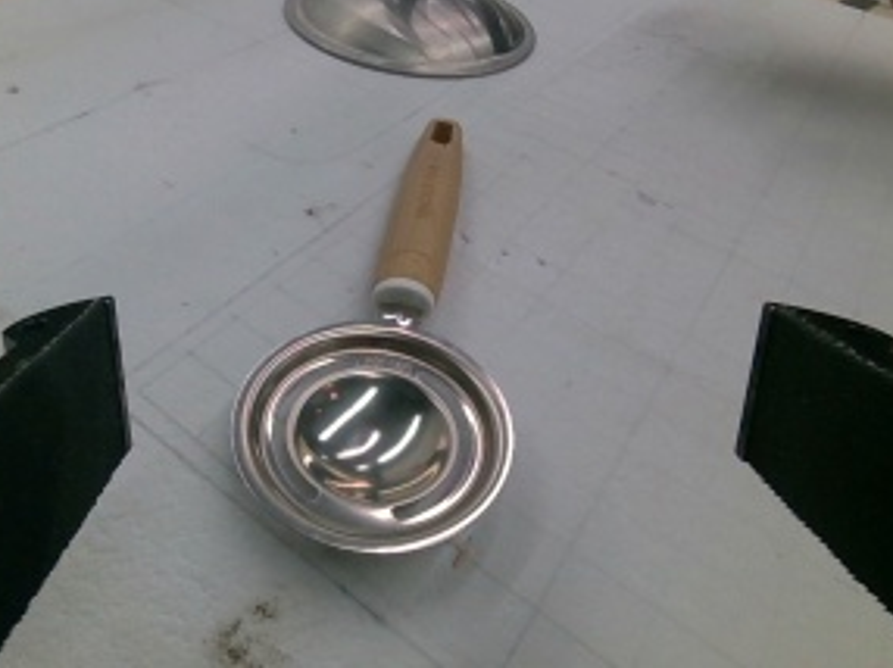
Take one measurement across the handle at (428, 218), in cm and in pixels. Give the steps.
Actual size ~ 2.2 cm
Endpoints: (395, 210), (455, 225)
Apparent size = sqrt((455 - 395)**2 + (225 - 210)**2) = 62 px
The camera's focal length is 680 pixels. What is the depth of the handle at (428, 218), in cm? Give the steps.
Depth = focal length * actual size / apparent size = 680 * 2.2 / 62 = 24.1 cm
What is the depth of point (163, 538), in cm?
16.2
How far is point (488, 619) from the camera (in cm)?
15.7
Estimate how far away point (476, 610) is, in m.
0.158
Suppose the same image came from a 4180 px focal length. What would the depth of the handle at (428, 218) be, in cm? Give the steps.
Depth = focal length * actual size / apparent size = 4180 * 2.2 / 62 = 148.3 cm
